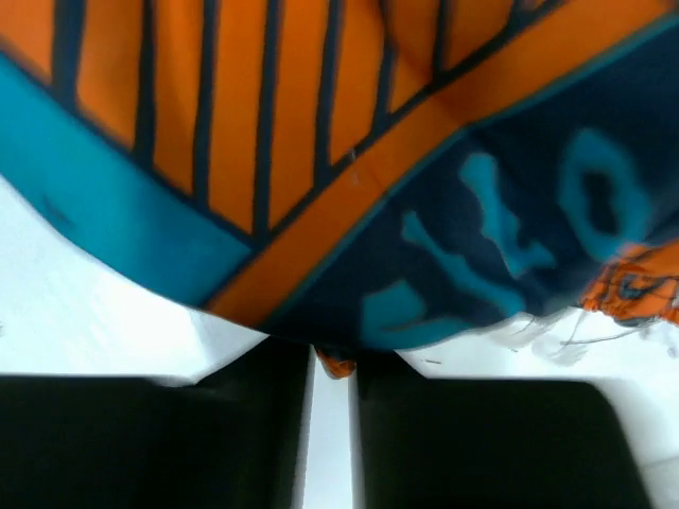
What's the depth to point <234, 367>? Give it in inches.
3.3 in
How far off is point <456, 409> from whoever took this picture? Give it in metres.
0.032 m
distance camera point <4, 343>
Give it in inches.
5.6 in
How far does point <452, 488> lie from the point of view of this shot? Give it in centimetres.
2.9 cm
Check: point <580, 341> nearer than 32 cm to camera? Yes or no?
yes
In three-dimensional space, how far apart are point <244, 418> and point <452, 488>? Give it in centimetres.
2.5 cm
